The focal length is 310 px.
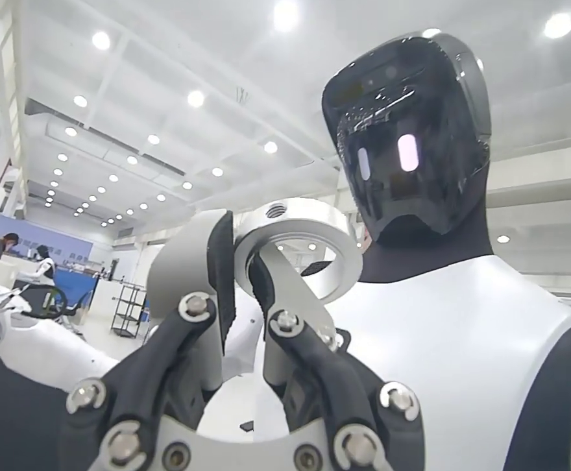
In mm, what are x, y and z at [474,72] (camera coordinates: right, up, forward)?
(196, 169, 340)

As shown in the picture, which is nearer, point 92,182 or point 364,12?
point 364,12

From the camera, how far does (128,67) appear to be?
5.068 m

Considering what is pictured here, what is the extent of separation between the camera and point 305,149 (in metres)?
5.884

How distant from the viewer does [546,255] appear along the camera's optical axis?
585.2 centimetres

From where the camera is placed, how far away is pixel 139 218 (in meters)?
7.588

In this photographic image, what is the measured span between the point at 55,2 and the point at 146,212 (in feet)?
15.194

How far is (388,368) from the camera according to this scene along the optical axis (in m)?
0.259

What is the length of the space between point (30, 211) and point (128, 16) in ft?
16.848

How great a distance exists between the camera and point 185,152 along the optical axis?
22.164 ft

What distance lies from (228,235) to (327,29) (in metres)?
4.860

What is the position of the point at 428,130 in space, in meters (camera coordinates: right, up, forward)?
(0.147, 0.108, 0.339)

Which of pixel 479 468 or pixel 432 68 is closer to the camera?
pixel 479 468

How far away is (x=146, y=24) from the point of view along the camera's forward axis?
4309 millimetres

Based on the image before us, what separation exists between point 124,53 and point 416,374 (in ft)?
20.517

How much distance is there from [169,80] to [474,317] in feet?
19.912

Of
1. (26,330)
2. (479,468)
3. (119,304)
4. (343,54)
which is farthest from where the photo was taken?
(119,304)

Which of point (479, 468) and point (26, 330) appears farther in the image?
point (26, 330)

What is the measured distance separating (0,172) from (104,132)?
2.497 meters

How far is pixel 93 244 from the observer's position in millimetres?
6862

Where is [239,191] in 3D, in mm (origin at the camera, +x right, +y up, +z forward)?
(-1131, 1087, 7551)

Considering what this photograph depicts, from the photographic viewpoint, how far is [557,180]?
441.0 cm

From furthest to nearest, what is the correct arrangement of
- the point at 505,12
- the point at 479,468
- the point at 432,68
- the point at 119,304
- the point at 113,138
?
1. the point at 113,138
2. the point at 119,304
3. the point at 505,12
4. the point at 432,68
5. the point at 479,468
